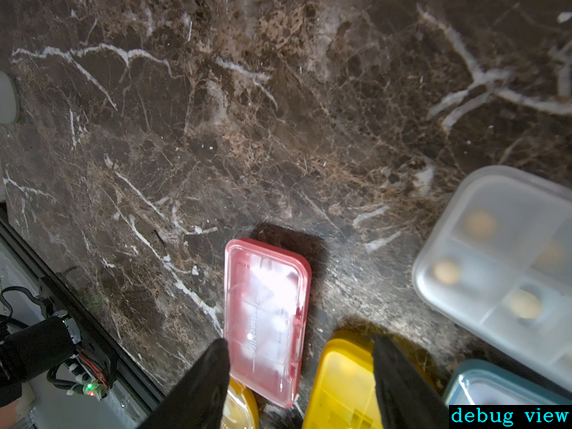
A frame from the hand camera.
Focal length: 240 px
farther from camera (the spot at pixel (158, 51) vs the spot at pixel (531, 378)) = spot at pixel (158, 51)
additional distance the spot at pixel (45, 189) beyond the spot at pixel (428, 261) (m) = 0.246
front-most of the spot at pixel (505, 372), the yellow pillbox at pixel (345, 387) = spot at pixel (505, 372)
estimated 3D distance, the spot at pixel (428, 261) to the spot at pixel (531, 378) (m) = 0.081
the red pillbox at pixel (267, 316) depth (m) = 0.168
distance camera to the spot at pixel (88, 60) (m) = 0.253
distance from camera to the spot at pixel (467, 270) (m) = 0.108
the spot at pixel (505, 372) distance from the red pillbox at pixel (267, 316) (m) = 0.135
